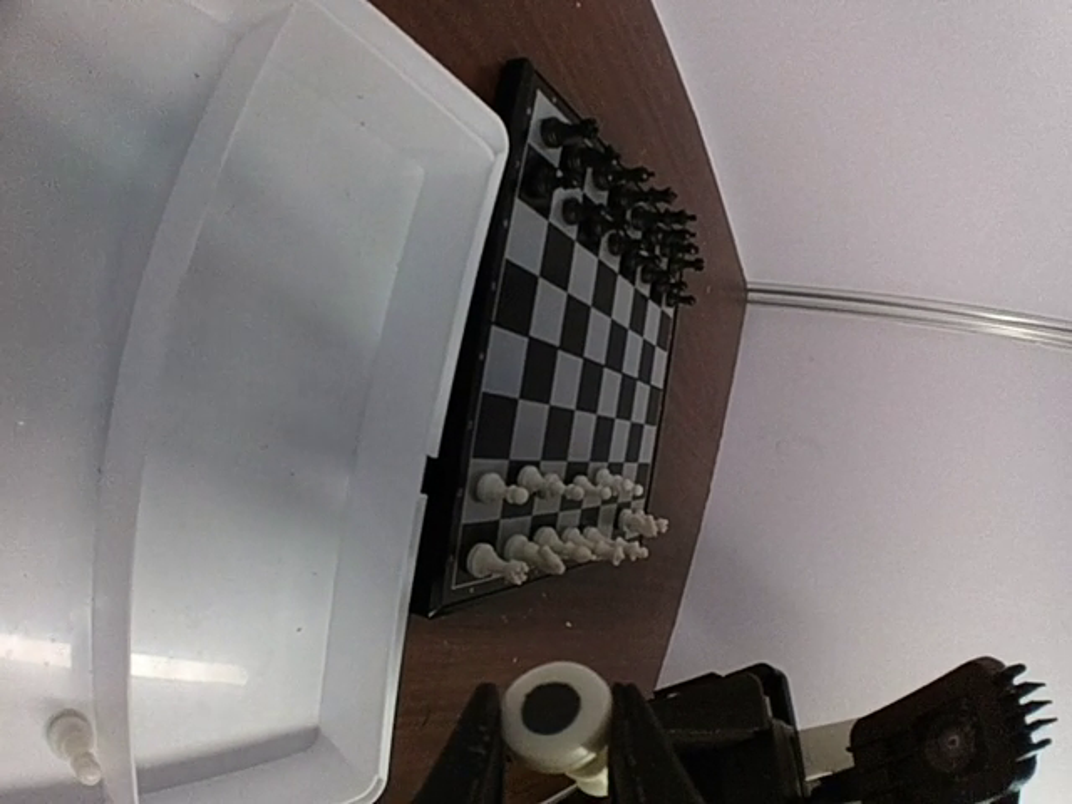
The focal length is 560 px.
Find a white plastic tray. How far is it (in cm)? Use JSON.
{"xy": [304, 300], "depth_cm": 18.2}
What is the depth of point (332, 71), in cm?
15.4
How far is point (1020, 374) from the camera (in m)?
0.67
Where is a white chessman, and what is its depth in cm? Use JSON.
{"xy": [486, 561], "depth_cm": 27.0}
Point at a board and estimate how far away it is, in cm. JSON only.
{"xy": [563, 360], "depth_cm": 32.2}
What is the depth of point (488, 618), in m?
0.32
